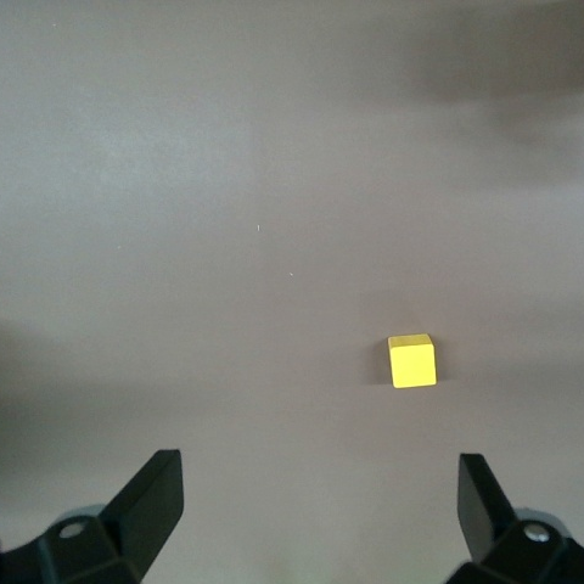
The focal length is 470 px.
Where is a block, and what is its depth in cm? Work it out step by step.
Position in the image: (413, 360)
Endpoints: (390, 363), (435, 358)
Apparent span = sqrt((435 - 390)^2 + (363 - 358)^2) = 45 px
Real span ≈ 5.1 cm
Depth = focal length * real span / apparent span = 470 * 5.1 / 45 = 53.3 cm
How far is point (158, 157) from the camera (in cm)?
55.4
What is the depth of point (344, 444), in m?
0.613
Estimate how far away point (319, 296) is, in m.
0.579
